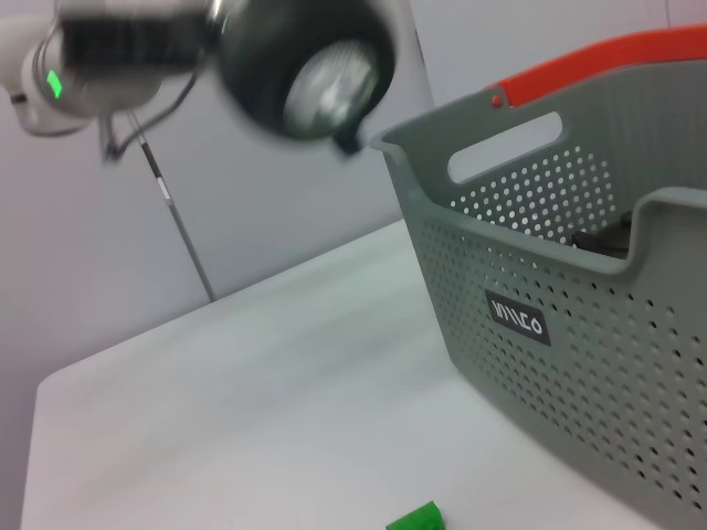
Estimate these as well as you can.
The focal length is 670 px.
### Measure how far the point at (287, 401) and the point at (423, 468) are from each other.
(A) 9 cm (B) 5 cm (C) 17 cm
C

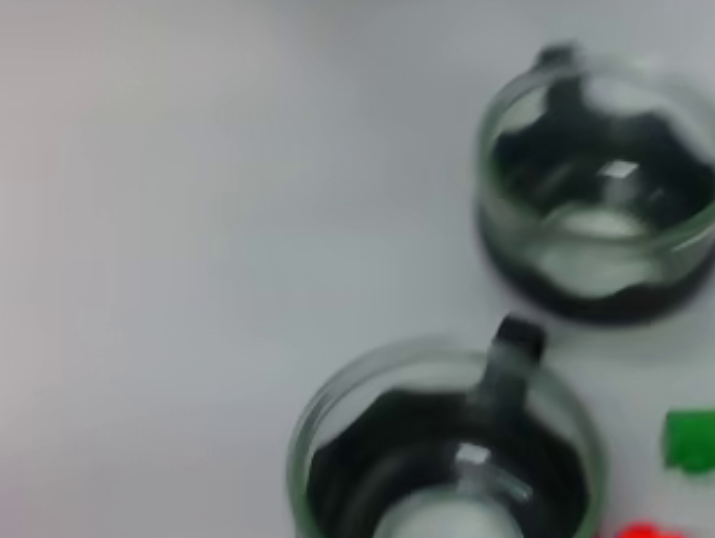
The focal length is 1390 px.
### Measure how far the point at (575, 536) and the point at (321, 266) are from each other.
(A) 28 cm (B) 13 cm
B

